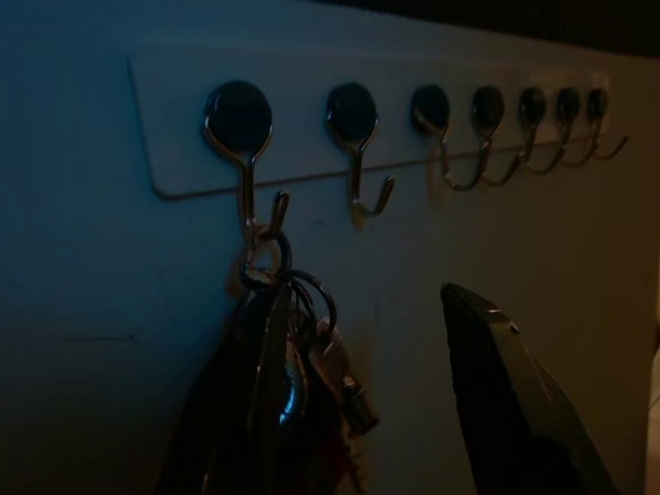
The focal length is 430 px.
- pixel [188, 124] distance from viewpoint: 11.0 cm
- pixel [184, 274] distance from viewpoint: 11.3 cm
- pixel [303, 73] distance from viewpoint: 13.1 cm
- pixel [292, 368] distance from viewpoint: 10.7 cm
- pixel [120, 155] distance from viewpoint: 10.1 cm
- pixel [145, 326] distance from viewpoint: 10.8 cm
